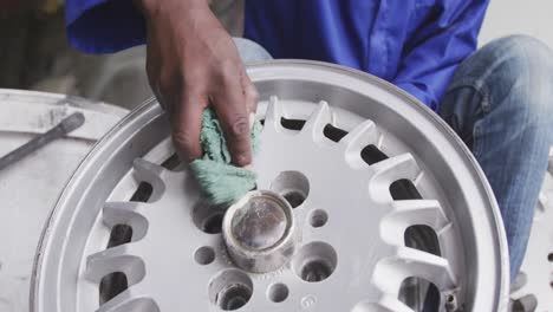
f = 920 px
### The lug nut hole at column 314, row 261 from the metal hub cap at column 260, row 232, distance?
5.9 centimeters

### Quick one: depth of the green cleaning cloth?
79.3 centimeters

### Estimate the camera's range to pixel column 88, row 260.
81.3 centimeters

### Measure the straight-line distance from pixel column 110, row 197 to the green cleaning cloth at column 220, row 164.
13.2 centimeters

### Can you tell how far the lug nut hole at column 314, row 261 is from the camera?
78.7 centimeters

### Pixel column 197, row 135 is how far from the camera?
80.5 centimeters

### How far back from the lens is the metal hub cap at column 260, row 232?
76.2 centimeters

